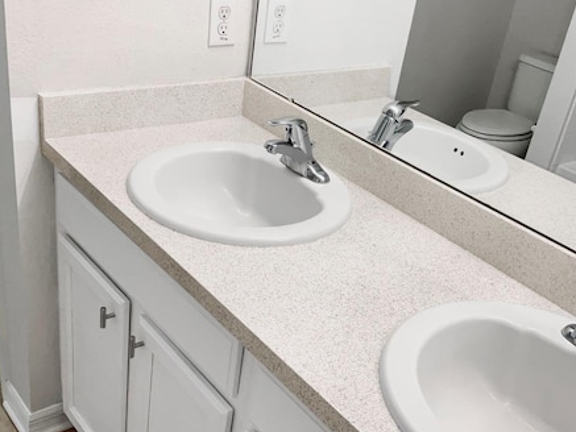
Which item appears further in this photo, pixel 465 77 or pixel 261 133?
pixel 261 133

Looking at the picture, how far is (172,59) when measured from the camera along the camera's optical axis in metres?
1.67

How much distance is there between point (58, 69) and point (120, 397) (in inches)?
27.9

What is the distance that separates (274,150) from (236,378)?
1.78 ft

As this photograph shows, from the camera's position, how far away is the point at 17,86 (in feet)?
4.79

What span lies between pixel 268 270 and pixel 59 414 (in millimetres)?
1060

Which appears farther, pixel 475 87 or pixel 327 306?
pixel 475 87

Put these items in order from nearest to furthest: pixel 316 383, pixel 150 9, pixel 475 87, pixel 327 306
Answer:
pixel 316 383, pixel 327 306, pixel 475 87, pixel 150 9

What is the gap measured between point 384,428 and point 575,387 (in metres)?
0.35

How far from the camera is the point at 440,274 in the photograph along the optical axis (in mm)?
1214

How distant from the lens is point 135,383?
56.9 inches

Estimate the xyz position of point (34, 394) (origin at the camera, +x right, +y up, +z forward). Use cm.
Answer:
(-66, -47, 185)

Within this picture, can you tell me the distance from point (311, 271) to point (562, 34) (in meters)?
0.57

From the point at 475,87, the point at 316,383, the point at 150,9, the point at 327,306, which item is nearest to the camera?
the point at 316,383

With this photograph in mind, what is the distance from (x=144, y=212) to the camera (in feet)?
4.24

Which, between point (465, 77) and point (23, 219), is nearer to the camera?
point (465, 77)

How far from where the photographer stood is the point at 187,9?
1637 mm

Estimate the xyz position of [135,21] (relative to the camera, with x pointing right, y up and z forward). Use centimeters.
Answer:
(-33, 42, 157)

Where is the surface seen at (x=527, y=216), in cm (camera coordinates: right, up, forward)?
(42, 0, 122)

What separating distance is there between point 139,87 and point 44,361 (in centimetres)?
75

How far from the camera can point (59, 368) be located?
1853 millimetres

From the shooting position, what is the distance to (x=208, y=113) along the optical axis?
1779mm

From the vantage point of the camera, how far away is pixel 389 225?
1.37m
